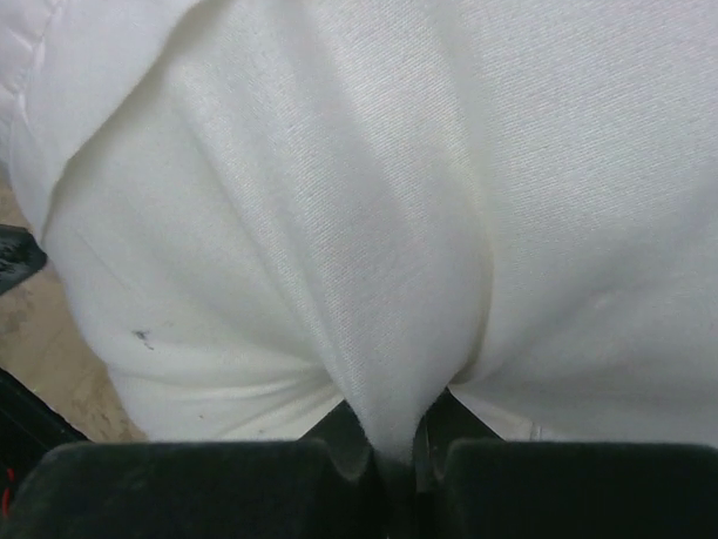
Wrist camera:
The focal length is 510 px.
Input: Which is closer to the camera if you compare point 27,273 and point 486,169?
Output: point 486,169
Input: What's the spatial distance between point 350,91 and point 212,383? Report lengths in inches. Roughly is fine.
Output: 4
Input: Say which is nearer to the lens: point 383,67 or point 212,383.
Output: point 383,67
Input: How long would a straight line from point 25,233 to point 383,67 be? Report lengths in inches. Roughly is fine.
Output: 5
